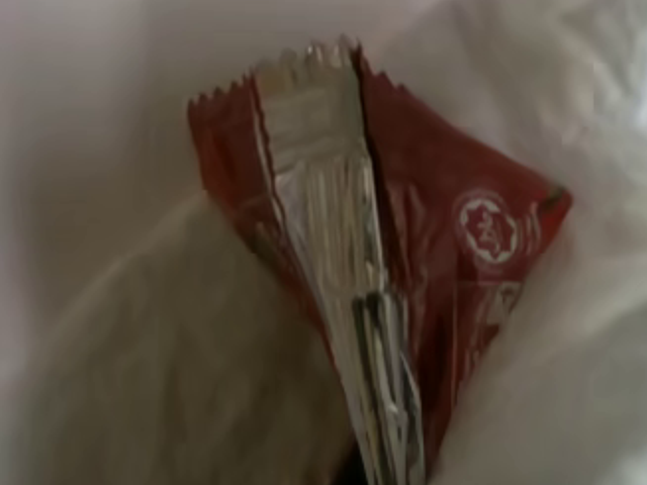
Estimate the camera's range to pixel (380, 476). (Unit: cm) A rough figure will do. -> 7 centimeters
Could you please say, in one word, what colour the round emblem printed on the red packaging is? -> White
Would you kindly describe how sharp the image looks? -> Soft and blurry
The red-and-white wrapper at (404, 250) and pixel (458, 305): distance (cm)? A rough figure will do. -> 1 centimeter
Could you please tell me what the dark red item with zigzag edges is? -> A snack or candy wrapper
